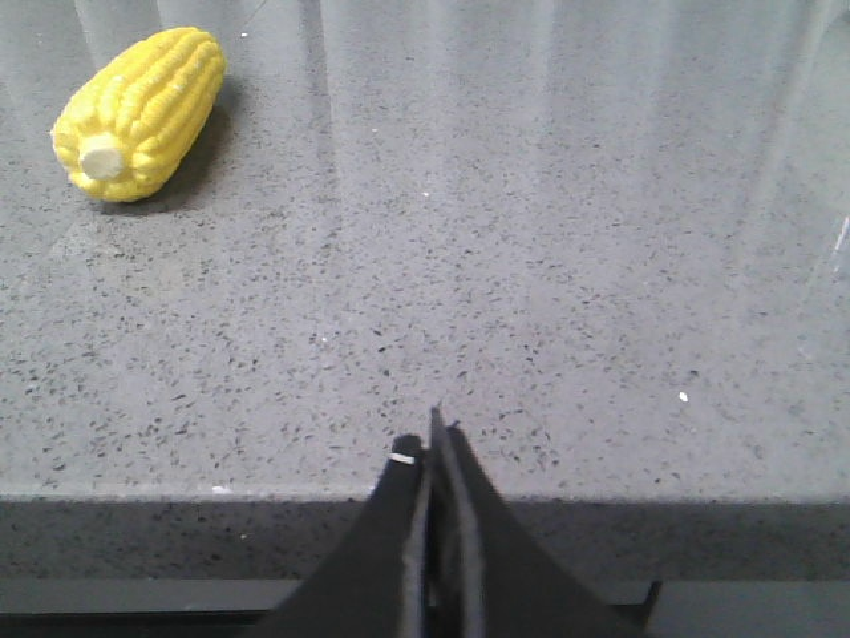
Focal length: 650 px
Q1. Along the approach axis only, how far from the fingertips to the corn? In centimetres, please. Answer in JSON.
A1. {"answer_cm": 17.8}

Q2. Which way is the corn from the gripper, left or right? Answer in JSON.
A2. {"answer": "left"}

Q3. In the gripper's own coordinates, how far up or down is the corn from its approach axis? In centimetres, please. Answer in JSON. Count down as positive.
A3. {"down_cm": -4.9}

